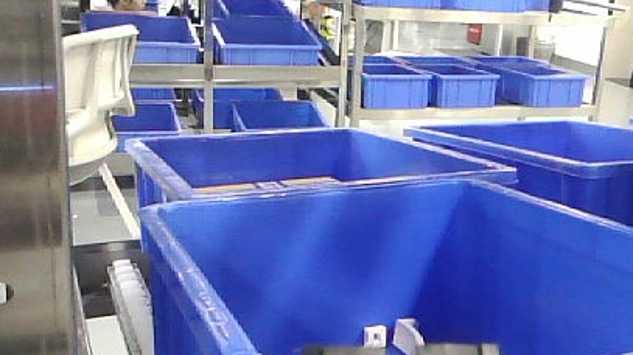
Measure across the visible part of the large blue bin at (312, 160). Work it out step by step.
Actual span ≈ 36.4 cm
Opposite edges: (137, 172), (455, 152)
Span in pixels = √((455 − 137)² + (172 − 152)²) = 319 px
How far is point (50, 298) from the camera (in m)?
0.273
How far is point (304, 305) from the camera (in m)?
0.723
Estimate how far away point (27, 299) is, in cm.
26.4
